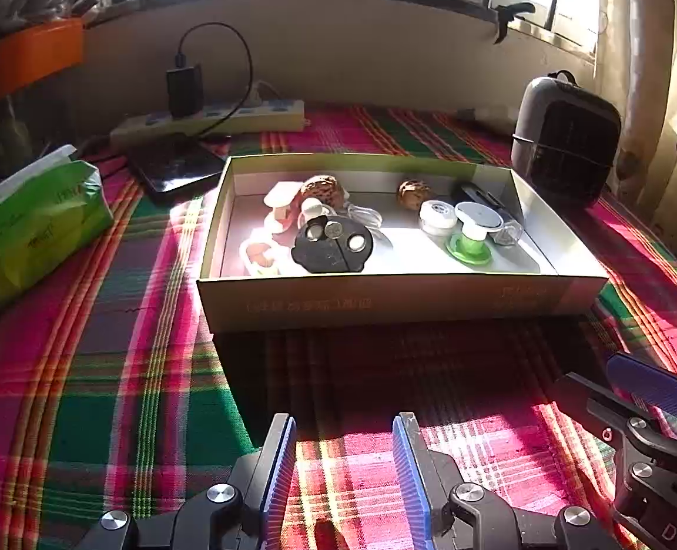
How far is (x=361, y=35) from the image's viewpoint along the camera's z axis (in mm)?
481

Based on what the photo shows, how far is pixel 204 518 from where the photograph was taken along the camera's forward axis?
0.061 m

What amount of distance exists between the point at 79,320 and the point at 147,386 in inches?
3.02

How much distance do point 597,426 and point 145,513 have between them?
182 mm

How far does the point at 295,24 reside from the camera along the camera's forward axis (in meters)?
0.458

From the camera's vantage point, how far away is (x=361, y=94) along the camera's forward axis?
21.44 inches

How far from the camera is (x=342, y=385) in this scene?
0.160 metres

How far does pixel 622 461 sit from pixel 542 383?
8.9 centimetres

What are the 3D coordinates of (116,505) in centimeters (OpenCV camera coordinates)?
(-9.3, 9.0, 10.5)

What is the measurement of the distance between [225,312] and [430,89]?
1.806 feet

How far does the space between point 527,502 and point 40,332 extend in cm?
28.2

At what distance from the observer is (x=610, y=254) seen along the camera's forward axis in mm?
283

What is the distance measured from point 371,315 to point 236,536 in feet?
0.426

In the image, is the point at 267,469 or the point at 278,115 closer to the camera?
the point at 267,469

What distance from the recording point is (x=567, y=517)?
0.178ft

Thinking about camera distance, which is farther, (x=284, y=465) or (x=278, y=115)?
(x=278, y=115)

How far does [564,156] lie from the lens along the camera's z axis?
301mm

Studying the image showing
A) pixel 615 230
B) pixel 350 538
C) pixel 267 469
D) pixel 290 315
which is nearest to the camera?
pixel 267 469

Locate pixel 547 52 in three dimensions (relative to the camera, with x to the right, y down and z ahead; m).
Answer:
(0.377, -0.435, 0.500)

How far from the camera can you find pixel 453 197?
0.293 metres

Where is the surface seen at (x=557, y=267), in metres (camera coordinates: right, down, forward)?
(0.167, -0.011, 0.242)

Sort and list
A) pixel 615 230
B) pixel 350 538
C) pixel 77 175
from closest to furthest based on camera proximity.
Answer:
pixel 350 538, pixel 77 175, pixel 615 230

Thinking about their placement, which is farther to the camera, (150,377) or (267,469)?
(150,377)
